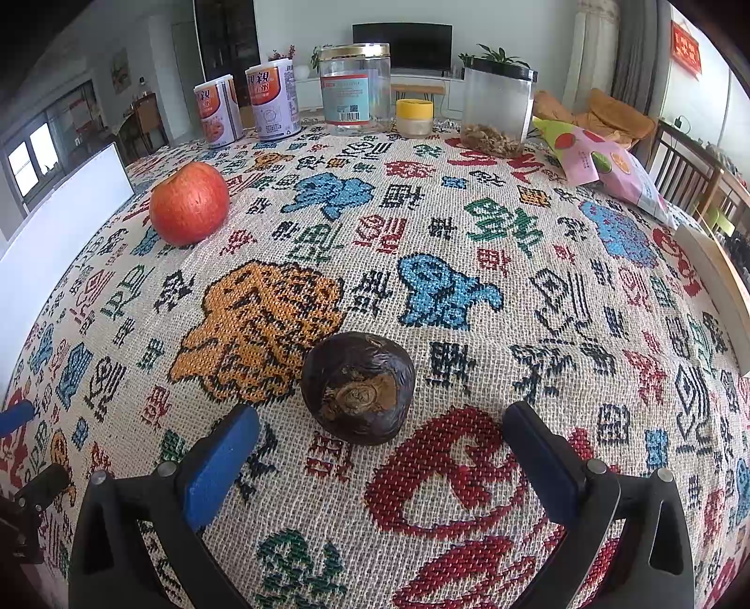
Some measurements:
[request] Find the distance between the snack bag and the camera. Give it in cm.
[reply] About 20.3 centimetres.
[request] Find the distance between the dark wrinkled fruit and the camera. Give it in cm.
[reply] About 9.4 centimetres.
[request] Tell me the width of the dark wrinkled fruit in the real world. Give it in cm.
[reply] About 3.9 centimetres.
